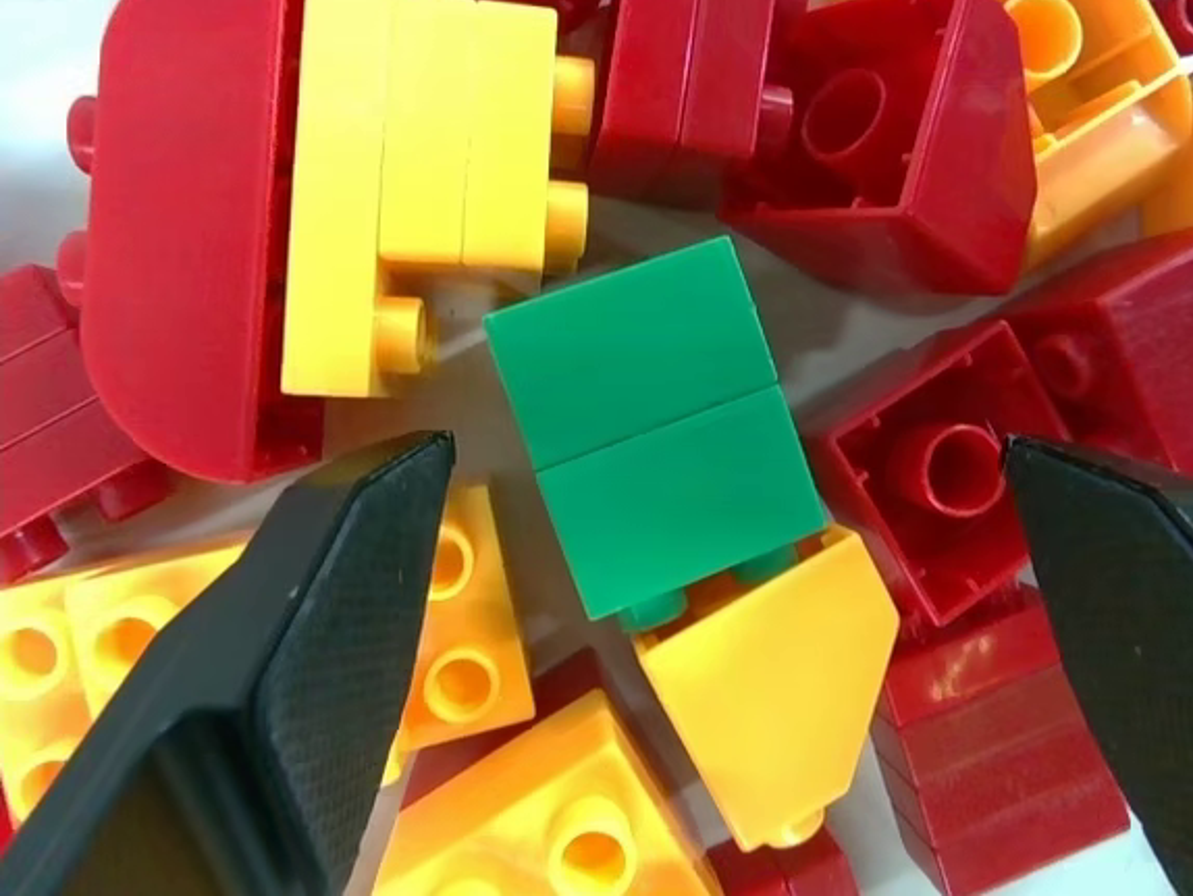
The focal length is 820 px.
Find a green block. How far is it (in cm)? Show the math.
Position in the image: (612, 356)
Edge pixels: (507, 395), (753, 306)
Apparent size = √((753 - 507)² + (395 - 306)²) = 262 px
Physical size ≈ 3.0 cm
Depth = focal length × physical size / apparent size = 820 × 3.0 / 262 = 9.4 cm
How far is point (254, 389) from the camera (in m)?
0.090
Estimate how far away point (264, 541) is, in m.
0.068
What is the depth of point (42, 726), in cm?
9.6
